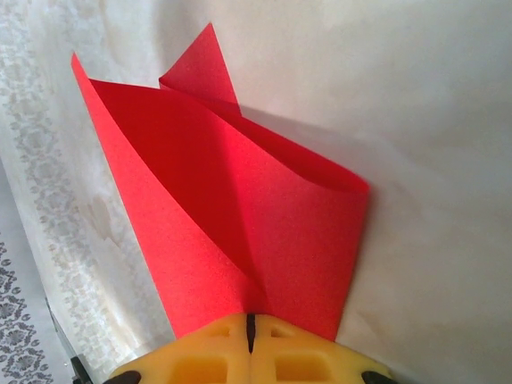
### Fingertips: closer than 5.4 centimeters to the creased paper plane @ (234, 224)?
yes

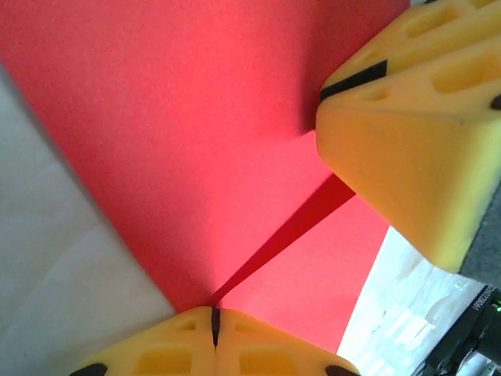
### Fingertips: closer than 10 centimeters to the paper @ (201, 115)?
yes

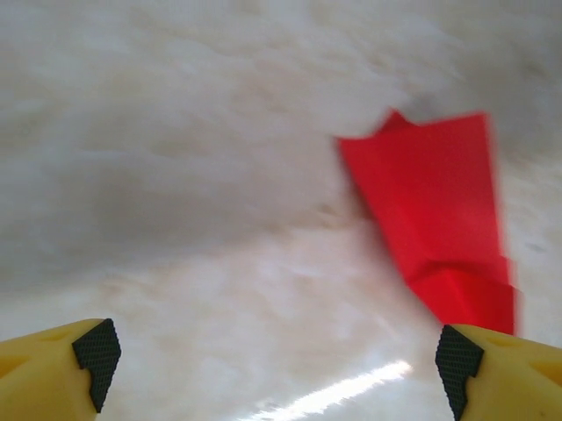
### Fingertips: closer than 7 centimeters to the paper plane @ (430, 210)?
no

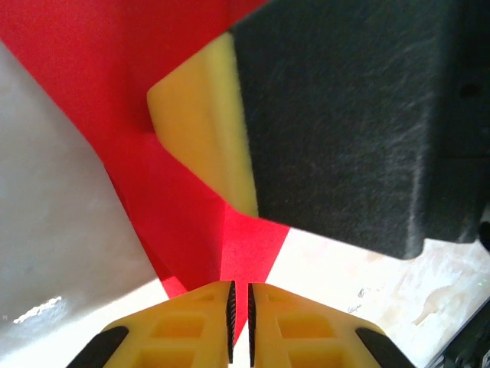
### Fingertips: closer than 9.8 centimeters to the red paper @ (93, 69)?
yes

